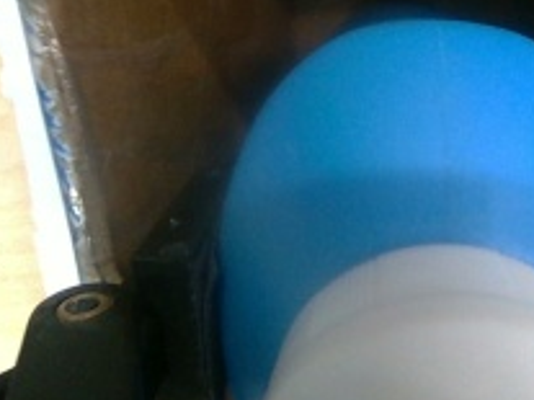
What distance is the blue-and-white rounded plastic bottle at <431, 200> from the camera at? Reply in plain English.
The blue-and-white rounded plastic bottle at <431, 200> appears at a camera distance of 2.7 inches.
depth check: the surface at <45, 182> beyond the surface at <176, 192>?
Yes
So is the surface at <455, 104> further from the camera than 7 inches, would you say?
No
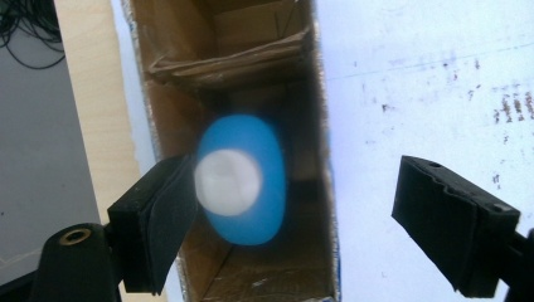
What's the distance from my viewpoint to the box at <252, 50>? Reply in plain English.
The distance between the lens and the box at <252, 50> is 6.1 inches.
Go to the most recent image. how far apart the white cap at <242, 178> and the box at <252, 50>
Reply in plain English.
The white cap at <242, 178> and the box at <252, 50> are 3.0 inches apart.
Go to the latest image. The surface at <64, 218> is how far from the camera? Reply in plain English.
The distance between the camera and the surface at <64, 218> comes out to 43.7 inches.
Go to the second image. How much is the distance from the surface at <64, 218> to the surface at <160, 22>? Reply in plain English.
The segment joining the surface at <64, 218> and the surface at <160, 22> has a length of 49.2 inches.
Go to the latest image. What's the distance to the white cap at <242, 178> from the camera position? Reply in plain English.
The white cap at <242, 178> appears at a camera distance of 5.0 inches.
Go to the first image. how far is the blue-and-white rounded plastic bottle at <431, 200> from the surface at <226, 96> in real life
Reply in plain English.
distance from the surface at <226, 96> to the blue-and-white rounded plastic bottle at <431, 200> is roughly 3.2 inches
